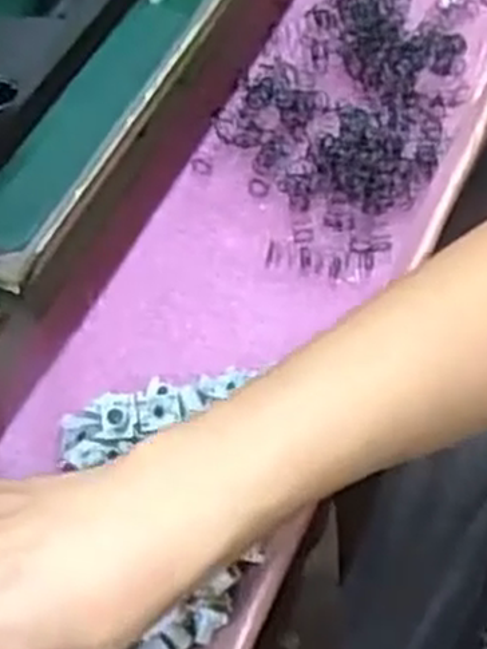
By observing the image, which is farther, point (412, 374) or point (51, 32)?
point (51, 32)

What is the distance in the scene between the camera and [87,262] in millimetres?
548

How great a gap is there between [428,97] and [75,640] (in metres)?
0.365

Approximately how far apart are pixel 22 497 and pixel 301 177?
0.830 ft

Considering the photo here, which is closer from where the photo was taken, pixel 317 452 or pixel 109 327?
pixel 317 452

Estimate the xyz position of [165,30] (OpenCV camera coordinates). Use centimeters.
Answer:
(-3.9, -14.9, 48.5)

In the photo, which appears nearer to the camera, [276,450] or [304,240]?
[276,450]

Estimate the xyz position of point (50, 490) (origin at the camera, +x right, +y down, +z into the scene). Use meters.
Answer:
(-0.074, 0.062, 0.379)

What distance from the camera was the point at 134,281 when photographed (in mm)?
526

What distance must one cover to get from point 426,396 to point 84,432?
0.568 ft

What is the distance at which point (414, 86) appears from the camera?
0.573 metres

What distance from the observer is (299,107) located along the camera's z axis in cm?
57.2

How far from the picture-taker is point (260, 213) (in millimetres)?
551

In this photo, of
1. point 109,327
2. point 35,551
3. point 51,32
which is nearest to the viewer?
point 35,551

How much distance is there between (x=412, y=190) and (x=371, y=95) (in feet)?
0.215

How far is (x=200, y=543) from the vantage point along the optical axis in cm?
36.4

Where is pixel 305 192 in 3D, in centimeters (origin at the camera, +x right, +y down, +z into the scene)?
(3.5, -7.4, 54.8)

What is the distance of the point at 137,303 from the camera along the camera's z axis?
0.522 meters

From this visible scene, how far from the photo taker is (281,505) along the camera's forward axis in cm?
36.9

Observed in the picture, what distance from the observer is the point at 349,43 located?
1.940ft

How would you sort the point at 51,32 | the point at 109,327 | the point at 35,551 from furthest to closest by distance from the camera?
1. the point at 109,327
2. the point at 51,32
3. the point at 35,551

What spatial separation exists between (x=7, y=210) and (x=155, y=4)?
0.142 meters

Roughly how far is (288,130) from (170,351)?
152 mm
